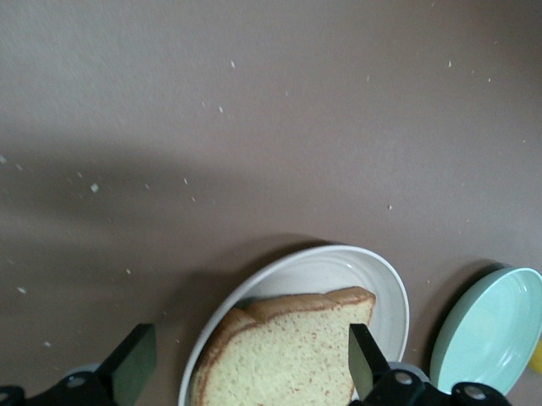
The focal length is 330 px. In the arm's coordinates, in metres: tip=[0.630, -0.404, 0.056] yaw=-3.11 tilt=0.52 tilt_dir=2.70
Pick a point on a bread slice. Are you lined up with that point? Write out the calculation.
Bread slice: at (275, 353)
Where the gripper would land: (213, 273)
Error right in the image ≈ 0.028 m
Error up in the image ≈ -0.054 m
Image right, in the arm's axes = (cos(yaw), sin(yaw)) = (cos(-3.11), sin(-3.11)) = (-1.000, -0.032)
Image up, in the arm's axes = (-sin(yaw), cos(yaw)) = (0.032, -1.000)
Move = error right · image right + error up · image up = 0.028 · (-1.000, -0.032) + (-0.054) · (0.032, -1.000) = (-0.030, 0.053) m
Goal = tip + move = (0.630, -0.404) + (-0.030, 0.053) = (0.600, -0.351) m
Distance to move = √((-0.030)² + 0.053²) = 0.061 m
Lined up (within 0.02 m)? 0.061 ≥ 0.02, so no
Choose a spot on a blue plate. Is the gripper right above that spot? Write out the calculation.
Blue plate: at (489, 333)
Where the gripper would land: (213, 273)
Error right in the image ≈ 0.353 m
Error up in the image ≈ -0.184 m
Image right, in the arm's axes = (cos(yaw), sin(yaw)) = (cos(-3.11), sin(-3.11)) = (-1.000, -0.032)
Image up, in the arm's axes = (-sin(yaw), cos(yaw)) = (0.032, -1.000)
Move = error right · image right + error up · image up = 0.353 · (-1.000, -0.032) + (-0.184) · (0.032, -1.000) = (-0.359, 0.173) m
Goal = tip + move = (0.630, -0.404) + (-0.359, 0.173) = (0.271, -0.231) m
Distance to move = √((-0.359)² + 0.173²) = 0.399 m
Lined up (within 0.02 m)? 0.399 ≥ 0.02, so no
